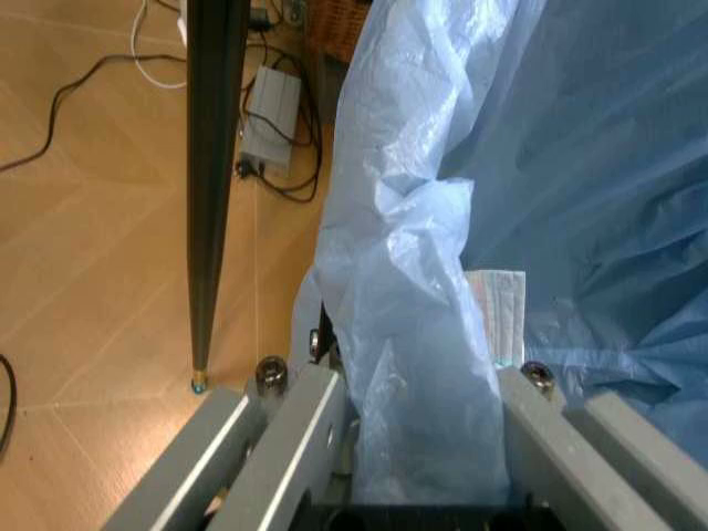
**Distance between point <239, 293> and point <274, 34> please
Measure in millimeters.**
I get 698mm.

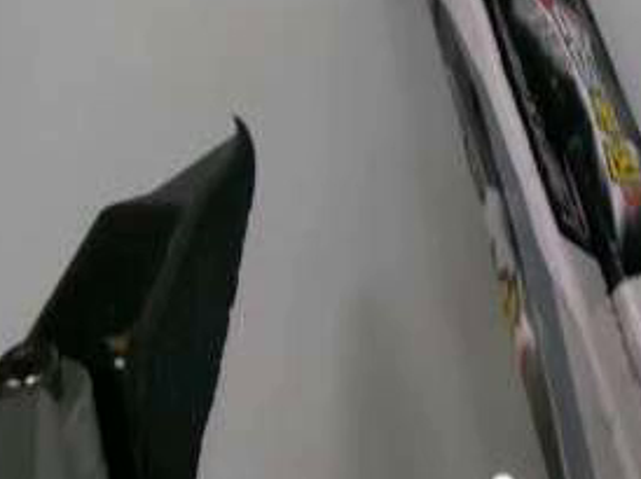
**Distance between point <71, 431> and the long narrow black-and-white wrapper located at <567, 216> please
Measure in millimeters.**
I get 80mm.

